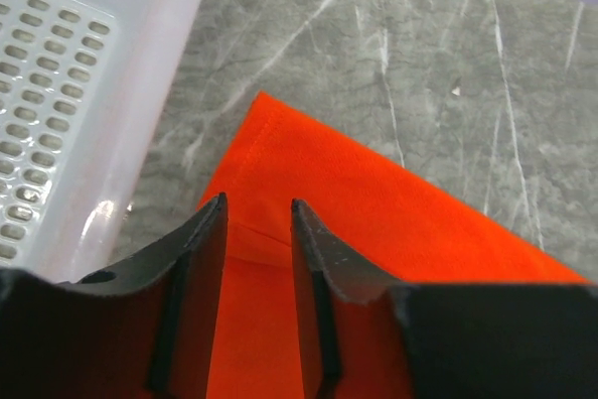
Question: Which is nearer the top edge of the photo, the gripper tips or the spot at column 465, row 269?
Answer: the gripper tips

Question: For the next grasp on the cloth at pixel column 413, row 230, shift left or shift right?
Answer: right

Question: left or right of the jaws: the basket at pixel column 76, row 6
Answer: left

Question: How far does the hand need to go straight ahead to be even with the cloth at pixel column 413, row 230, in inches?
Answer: 1.7 in

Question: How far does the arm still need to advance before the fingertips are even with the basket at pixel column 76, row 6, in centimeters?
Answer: 11.7 cm

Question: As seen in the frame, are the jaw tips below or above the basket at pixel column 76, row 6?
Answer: below

